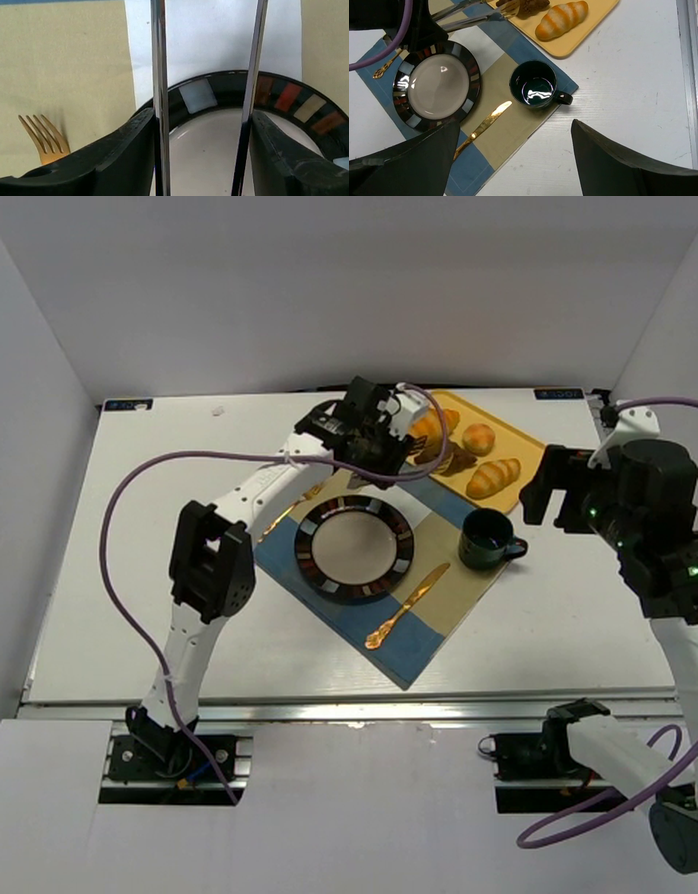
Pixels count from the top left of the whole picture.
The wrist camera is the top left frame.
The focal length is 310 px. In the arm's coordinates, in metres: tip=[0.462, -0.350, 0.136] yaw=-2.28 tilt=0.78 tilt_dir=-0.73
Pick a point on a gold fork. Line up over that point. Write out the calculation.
Gold fork: at (45, 134)
Going straight down, the gripper lands at: (206, 91)
Error right in the picture: about -0.138 m
Error up in the picture: about -0.039 m
Picture right, in the arm's axes = (cos(yaw), sin(yaw)) = (cos(-2.28), sin(-2.28)) = (-0.651, -0.759)
Picture up, in the arm's axes = (-sin(yaw), cos(yaw)) = (0.759, -0.651)
Move = error right * picture right + error up * picture up = -0.138 * (-0.651, -0.759) + (-0.039) * (0.759, -0.651) = (0.060, 0.130) m
New position = tip + move = (0.462, -0.350) + (0.060, 0.130) = (0.522, -0.220) m
Length of the move = sqrt(0.060^2 + 0.130^2) = 0.143 m
Lined up before the move (within 0.02 m)? 0.143 >= 0.02, so no
